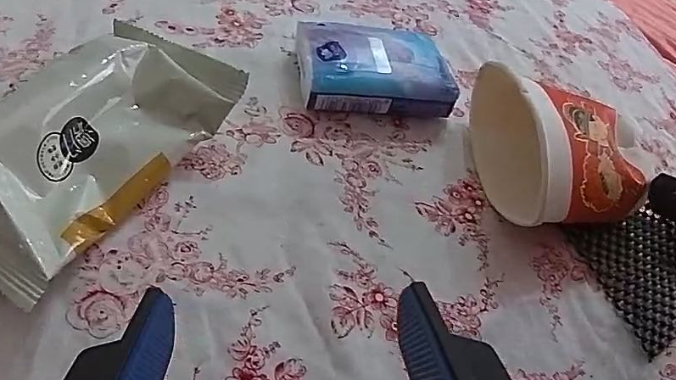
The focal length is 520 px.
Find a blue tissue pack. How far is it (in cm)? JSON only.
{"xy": [354, 68], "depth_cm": 23.5}
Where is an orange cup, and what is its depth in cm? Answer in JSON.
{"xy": [551, 160], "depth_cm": 18.1}
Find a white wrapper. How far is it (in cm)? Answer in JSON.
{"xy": [28, 183], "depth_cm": 15.9}
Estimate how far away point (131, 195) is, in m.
0.184
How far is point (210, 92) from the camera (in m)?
0.202
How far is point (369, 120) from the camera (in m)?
0.242
